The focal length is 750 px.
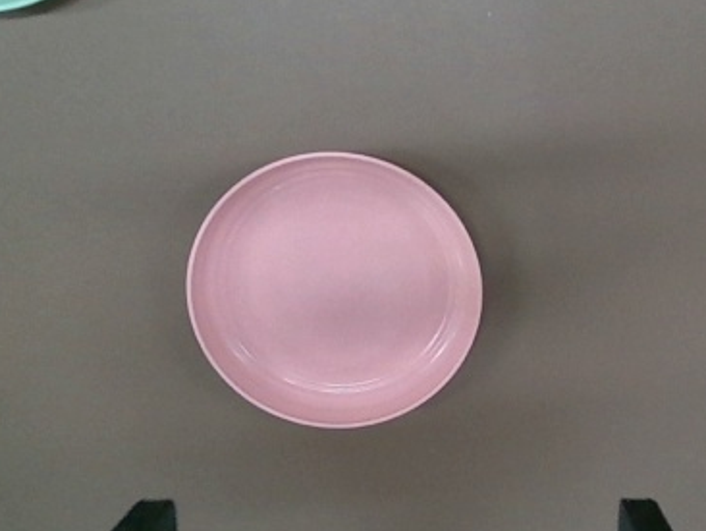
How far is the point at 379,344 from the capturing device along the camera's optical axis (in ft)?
1.795

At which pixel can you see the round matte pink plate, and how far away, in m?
(334, 288), 0.537 m

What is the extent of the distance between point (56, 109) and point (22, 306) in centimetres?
14.4

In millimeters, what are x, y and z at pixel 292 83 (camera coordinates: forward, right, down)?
(494, -39, -119)

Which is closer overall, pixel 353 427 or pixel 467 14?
pixel 467 14

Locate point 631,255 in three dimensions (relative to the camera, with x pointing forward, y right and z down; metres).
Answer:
(0.514, 0.199, -0.007)

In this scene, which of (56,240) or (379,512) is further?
(379,512)

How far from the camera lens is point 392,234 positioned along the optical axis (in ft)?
1.704

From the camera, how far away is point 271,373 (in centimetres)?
55.6

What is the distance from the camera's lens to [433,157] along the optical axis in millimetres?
503

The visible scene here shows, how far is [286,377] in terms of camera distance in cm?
55.9

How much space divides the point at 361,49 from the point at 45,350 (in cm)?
31.3

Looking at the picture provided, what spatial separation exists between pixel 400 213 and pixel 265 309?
4.72 inches

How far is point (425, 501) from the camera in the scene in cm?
59.0

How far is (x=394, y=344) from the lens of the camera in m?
0.546

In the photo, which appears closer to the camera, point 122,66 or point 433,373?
point 122,66

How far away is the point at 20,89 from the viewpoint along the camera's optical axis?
508 millimetres

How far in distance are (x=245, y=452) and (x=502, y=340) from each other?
21.2cm
